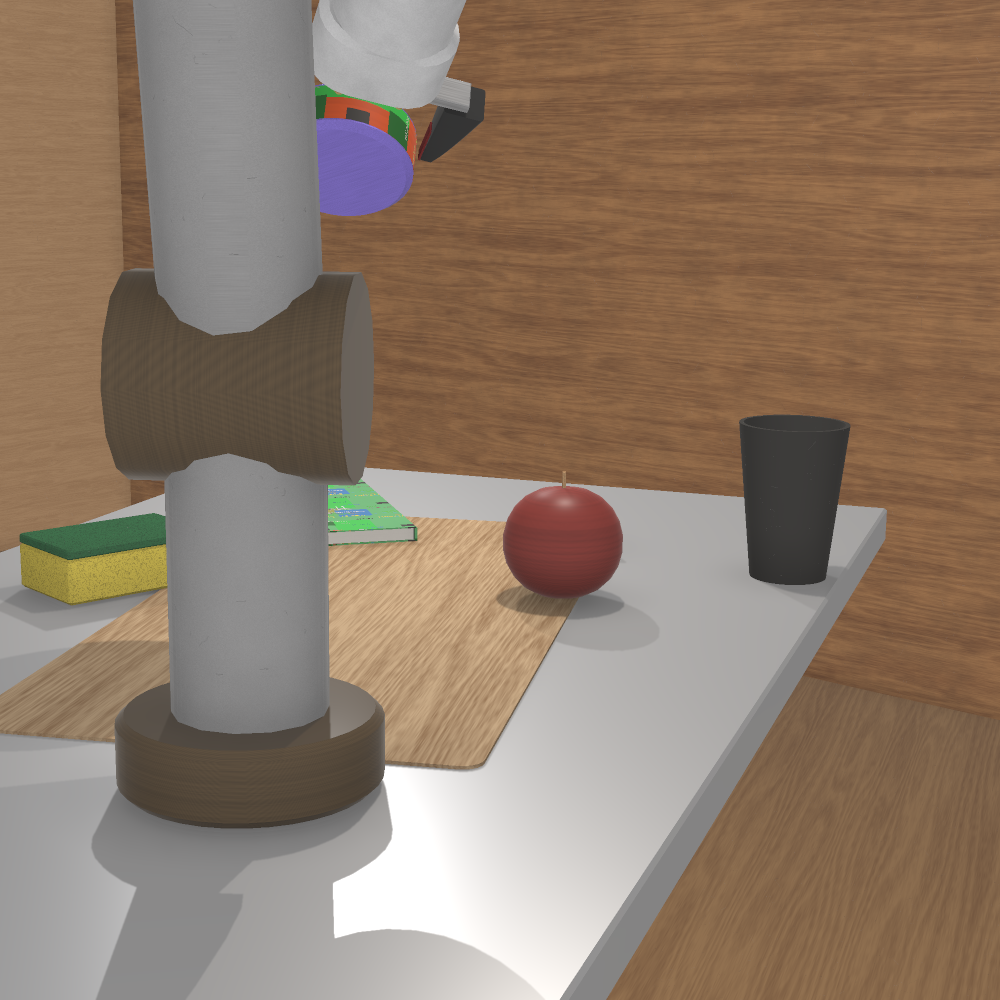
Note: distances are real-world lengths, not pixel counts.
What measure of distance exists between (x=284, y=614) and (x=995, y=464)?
2859 mm

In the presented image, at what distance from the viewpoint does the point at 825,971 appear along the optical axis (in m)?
2.41

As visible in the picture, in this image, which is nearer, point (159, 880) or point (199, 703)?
point (159, 880)

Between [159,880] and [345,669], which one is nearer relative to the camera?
[159,880]

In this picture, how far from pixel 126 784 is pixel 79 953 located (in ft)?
0.45

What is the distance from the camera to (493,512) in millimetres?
1384

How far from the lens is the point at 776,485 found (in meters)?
1.15

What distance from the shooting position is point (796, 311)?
142.72 inches

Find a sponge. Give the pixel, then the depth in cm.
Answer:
(96, 559), 109.1 cm

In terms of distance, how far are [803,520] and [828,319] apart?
98.61 inches

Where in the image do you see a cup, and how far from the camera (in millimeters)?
[791, 494], 1148 millimeters

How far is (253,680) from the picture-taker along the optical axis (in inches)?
29.46

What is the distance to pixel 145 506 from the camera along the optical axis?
139.1cm

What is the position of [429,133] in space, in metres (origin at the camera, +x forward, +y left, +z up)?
(0.997, 0.041, 0.211)

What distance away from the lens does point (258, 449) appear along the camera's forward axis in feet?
2.37

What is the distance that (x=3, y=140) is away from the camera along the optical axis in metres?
4.62

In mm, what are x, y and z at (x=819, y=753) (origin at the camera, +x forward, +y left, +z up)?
(3270, -604, -479)

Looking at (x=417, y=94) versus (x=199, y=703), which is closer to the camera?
(x=199, y=703)

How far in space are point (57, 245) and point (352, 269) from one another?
37.00 inches
